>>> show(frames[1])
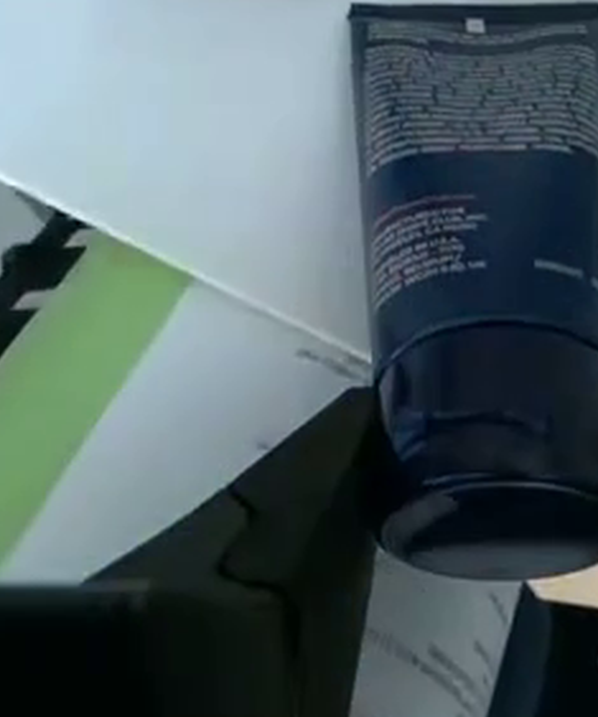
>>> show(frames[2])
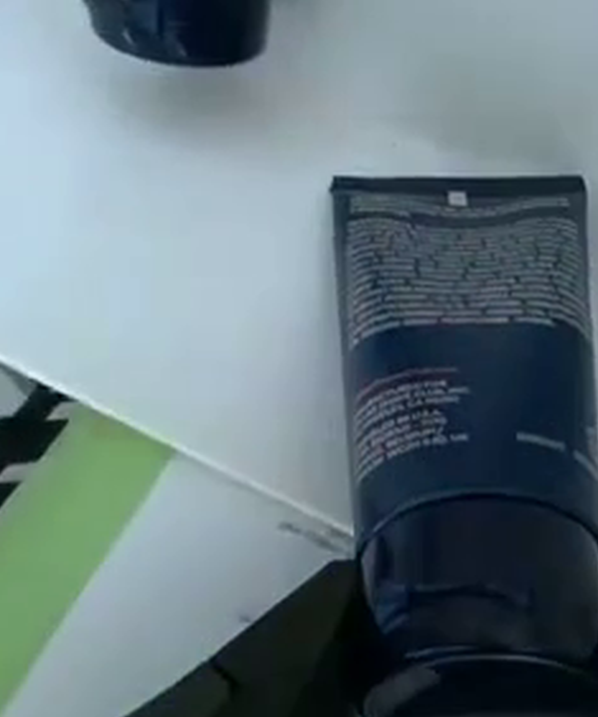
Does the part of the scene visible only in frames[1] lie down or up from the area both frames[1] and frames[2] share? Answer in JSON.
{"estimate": "down"}
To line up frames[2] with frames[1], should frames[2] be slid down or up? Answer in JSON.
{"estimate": "up"}
